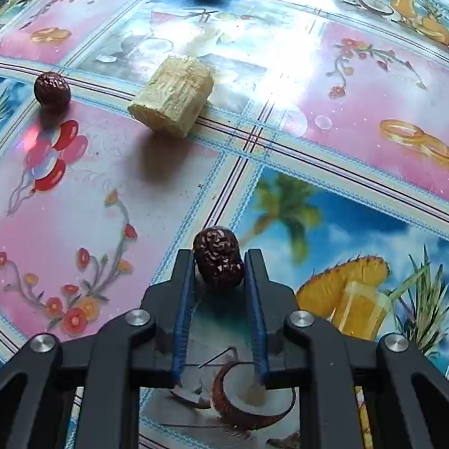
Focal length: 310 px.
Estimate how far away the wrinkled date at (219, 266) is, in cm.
12.2
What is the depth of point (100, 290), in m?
0.12
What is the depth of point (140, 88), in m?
0.18
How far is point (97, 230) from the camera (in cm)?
13.7
